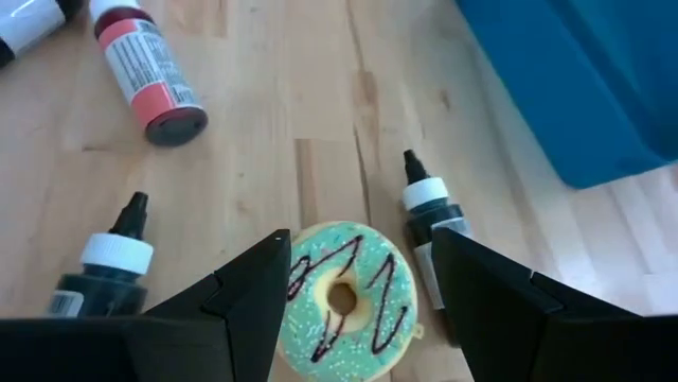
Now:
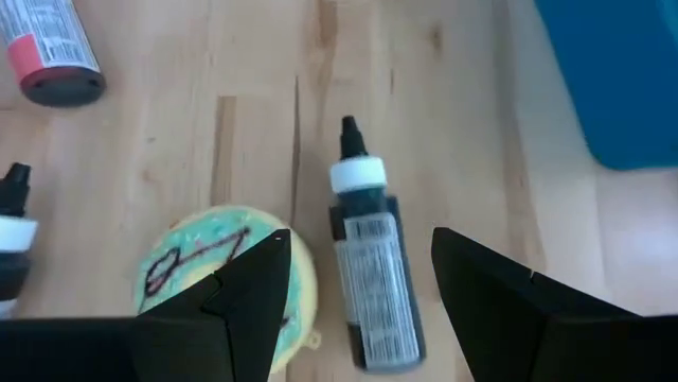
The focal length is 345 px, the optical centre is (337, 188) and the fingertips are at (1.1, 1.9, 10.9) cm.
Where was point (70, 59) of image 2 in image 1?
[192, 103]
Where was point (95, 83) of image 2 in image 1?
[198, 125]
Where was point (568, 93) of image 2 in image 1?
[534, 137]
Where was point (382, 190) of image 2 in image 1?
[447, 202]
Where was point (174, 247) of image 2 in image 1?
[304, 255]
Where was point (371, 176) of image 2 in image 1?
[437, 193]
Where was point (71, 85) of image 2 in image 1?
[183, 126]
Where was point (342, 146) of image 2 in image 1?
[407, 173]
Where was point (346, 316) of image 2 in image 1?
[433, 305]
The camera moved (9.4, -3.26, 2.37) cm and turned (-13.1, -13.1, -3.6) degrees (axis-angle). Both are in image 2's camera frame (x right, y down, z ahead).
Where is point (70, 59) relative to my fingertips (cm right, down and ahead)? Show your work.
Same point in image 1: (192, 103)
Lens distortion: small
Without the rotation = (192, 103) rotated by (13.1, 13.1, 3.6) degrees = (278, 15)
Disparity in x = 278 - 70 = 208 px
Pixels from centre = 278 - 337 = -59 px
Depth = (focal length * move right - pixels from centre * move ahead) / disparity = (345 * 9.4 - (-59) * 2.37) / 208 = (3243 - (-139.83)) / 208 = 3382.83 / 208 = 16.3 cm
Right of the camera ~ -12.8 cm
Down from the camera ~ -6.1 cm
Offset = (right, down, depth) - fingertips = (-12.8, -6.1, 16.3) - (1.1, 1.9, 10.9) = (-13.9, -8.0, 5.4) cm
Between the fingers? no
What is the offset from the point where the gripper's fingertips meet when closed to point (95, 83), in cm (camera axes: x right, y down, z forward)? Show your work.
Same point in image 1: (198, 125)
Lens distortion: small
Without the rotation = (198, 125) rotated by (13.1, 13.1, 3.6) degrees = (284, 39)
Disparity in x = 284 - 95 = 189 px
Pixels from centre = 284 - 337 = -53 px
Depth = (focal length * move right - pixels from centre * move ahead) / disparity = (345 * 9.4 - (-53) * 2.37) / 189 = (3243 - (-125.61)) / 189 = 3368.61 / 189 = 17.8 cm
Right of the camera ~ -12.7 cm
Down from the camera ~ -5.5 cm
Offset = (right, down, depth) - fingertips = (-12.7, -5.5, 17.8) - (1.1, 1.9, 10.9) = (-13.8, -7.4, 6.9) cm
Between the fingers? no
